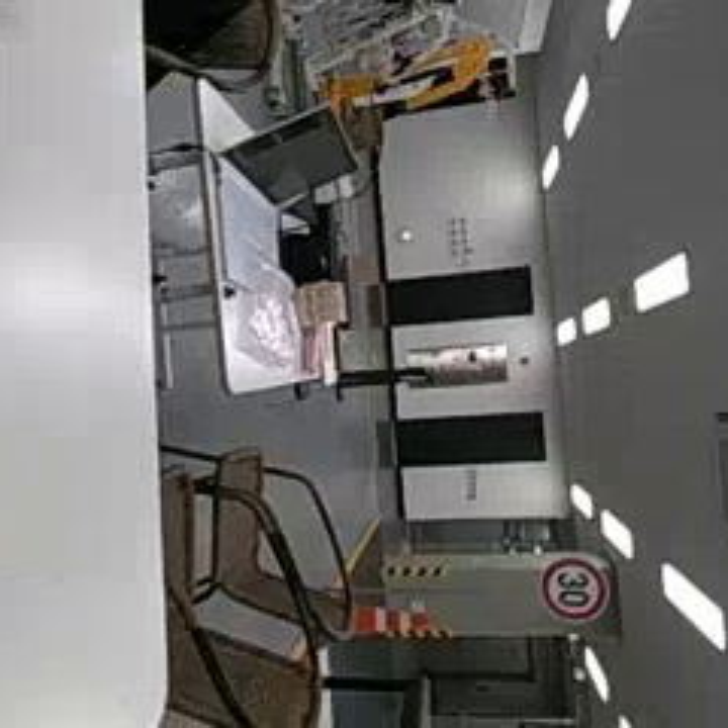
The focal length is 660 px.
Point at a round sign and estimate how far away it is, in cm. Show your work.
Pixel: (574, 583)
Endpoints: (544, 589), (608, 589)
Span in pixels = 608 - 544 = 64 px
Actual span: about 42.3 cm
Depth = focal length * actual span / span in pixels = 660 * 42.3 / 64 = 436.2 cm
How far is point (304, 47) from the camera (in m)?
5.23
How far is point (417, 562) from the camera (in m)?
7.90
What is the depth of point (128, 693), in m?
0.58
